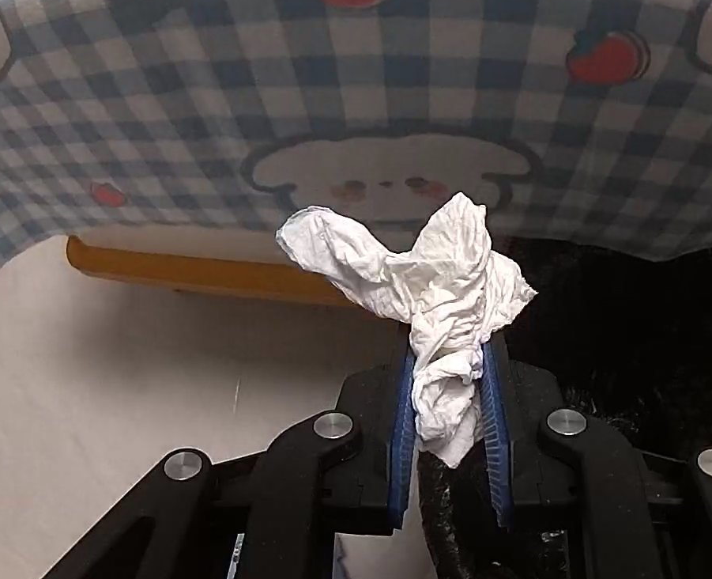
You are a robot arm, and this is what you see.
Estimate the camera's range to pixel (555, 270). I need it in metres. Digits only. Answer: 0.268
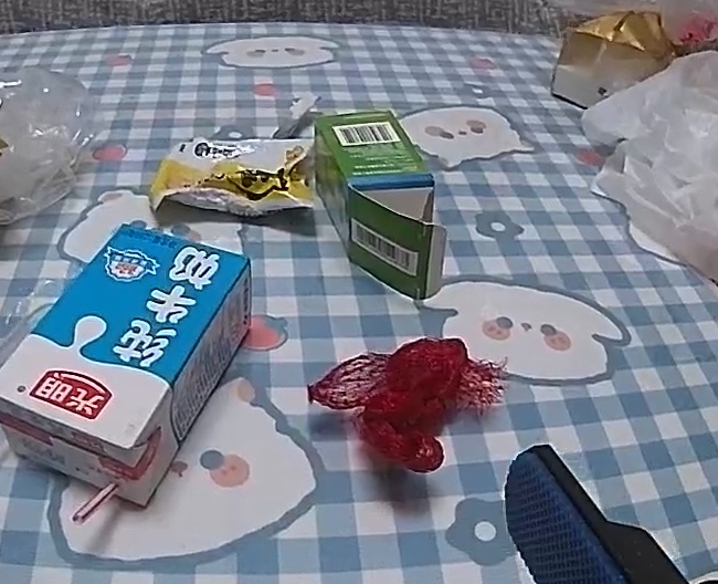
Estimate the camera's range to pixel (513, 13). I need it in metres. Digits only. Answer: 1.060
